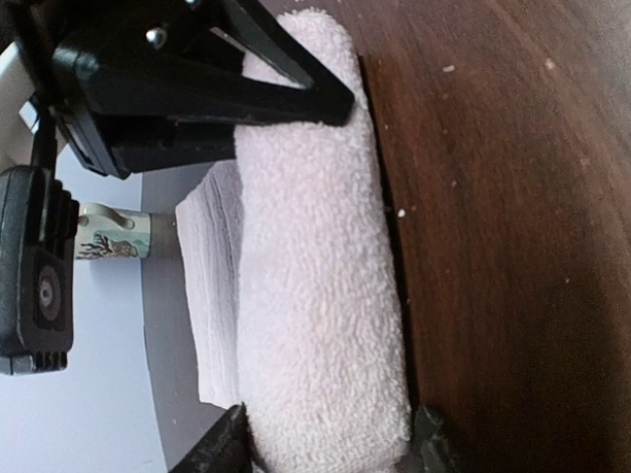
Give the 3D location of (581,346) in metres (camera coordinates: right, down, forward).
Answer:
(0.062, 0.025, 0.061)

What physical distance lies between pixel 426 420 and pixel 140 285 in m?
0.617

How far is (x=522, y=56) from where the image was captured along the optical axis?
7.5 cm

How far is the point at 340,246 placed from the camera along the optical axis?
8.6cm

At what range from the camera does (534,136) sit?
7.4 cm

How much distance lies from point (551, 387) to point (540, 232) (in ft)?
0.128

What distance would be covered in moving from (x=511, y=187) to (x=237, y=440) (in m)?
0.095

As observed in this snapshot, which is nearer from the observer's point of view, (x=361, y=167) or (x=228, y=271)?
(x=361, y=167)

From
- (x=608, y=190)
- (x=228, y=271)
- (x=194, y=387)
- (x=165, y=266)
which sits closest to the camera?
(x=608, y=190)

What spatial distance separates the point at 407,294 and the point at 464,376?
3.2cm

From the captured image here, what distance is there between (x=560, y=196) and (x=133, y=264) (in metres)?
0.659

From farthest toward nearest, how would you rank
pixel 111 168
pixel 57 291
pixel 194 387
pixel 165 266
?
1. pixel 165 266
2. pixel 194 387
3. pixel 111 168
4. pixel 57 291

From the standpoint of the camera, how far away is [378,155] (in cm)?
12.1

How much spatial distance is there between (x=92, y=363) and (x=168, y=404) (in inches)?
7.77

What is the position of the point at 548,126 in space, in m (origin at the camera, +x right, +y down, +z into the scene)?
(0.058, -0.028, 0.071)

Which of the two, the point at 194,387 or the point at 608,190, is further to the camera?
the point at 194,387

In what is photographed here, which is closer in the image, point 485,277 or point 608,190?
point 608,190

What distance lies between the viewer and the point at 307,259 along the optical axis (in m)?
0.085

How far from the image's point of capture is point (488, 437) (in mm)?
77

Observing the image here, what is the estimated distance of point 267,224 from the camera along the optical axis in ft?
0.298

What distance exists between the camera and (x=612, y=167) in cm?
5.7

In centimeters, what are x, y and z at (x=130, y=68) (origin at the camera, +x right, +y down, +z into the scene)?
(-4.8, -4.3, 7.3)

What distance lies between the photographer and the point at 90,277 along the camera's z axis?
1.740 feet
